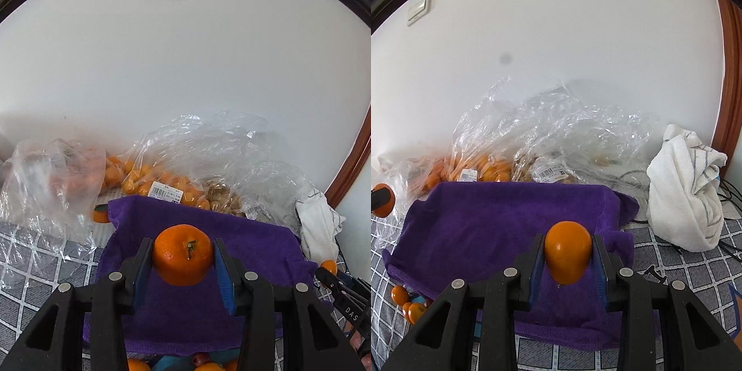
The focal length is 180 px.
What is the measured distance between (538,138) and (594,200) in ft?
0.56

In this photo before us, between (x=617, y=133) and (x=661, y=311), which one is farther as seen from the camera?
(x=617, y=133)

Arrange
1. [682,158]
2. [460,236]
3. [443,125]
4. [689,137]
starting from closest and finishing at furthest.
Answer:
[682,158], [460,236], [689,137], [443,125]

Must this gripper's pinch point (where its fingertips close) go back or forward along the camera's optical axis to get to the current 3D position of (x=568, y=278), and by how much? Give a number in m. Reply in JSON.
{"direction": "back", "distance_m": 0.028}

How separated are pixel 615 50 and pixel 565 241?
0.37 meters

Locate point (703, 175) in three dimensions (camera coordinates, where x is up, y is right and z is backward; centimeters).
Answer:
(1.8, 21.0, -18.9)

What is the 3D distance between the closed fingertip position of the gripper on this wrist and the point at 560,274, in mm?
32

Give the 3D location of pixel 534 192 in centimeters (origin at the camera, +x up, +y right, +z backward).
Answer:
(-1.1, -3.5, -27.9)

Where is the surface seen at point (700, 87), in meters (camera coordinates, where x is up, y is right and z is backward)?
(0.249, 0.344, -0.270)

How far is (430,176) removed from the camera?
340mm

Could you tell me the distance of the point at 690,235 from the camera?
6.41 inches

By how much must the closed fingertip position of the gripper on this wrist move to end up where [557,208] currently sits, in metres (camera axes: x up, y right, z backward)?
(0.007, -0.009, -0.144)

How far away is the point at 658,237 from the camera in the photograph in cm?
21.2

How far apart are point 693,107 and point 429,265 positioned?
63.0cm

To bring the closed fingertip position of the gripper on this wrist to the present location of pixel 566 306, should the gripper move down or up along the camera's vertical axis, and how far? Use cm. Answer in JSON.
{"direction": "down", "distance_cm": 8.7}

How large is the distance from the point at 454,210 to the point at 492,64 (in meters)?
0.31

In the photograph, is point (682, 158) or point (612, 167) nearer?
point (682, 158)

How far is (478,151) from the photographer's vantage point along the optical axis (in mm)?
355

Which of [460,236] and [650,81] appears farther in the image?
[650,81]

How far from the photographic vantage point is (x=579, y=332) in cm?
11.0

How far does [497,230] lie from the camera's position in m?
0.25

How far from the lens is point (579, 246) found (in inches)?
3.93

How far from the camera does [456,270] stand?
0.20 m

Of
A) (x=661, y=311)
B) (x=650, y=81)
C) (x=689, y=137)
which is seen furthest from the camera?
(x=650, y=81)

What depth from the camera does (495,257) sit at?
0.21 meters

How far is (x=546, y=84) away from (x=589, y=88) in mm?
87
